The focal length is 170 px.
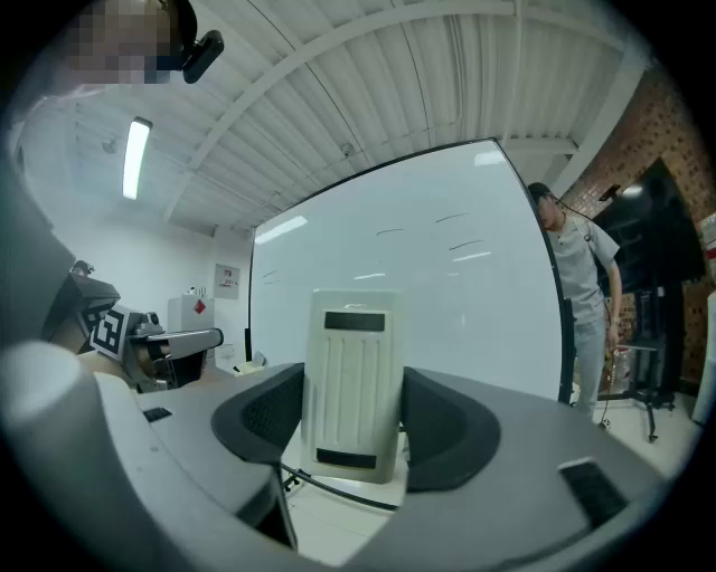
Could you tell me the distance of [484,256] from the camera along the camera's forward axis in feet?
1.232

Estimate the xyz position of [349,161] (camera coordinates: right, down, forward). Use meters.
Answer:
(-0.093, -1.353, 1.625)

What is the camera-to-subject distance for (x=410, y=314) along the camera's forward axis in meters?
0.443

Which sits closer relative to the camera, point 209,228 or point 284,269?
point 284,269

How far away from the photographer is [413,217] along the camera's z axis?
472 millimetres

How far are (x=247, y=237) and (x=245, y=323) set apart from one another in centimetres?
159.0

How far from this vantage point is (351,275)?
53.4cm

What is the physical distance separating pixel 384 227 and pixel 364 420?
509mm

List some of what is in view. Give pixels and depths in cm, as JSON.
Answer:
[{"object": "whiteboard", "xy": [425, 292], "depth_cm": 43.3}, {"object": "white eraser", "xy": [352, 385], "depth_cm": 7.5}]

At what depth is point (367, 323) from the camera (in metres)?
0.082

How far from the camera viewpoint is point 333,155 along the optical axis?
1529 millimetres

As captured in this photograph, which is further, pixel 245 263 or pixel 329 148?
pixel 245 263

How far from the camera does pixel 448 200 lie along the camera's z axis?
432 millimetres

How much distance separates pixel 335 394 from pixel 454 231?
1.583 ft

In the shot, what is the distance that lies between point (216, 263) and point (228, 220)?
732 millimetres

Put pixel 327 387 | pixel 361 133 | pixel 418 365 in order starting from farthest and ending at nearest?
1. pixel 361 133
2. pixel 418 365
3. pixel 327 387

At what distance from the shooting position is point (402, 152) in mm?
1526

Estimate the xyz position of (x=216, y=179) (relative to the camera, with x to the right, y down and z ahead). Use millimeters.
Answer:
(-1681, -1246, 1464)
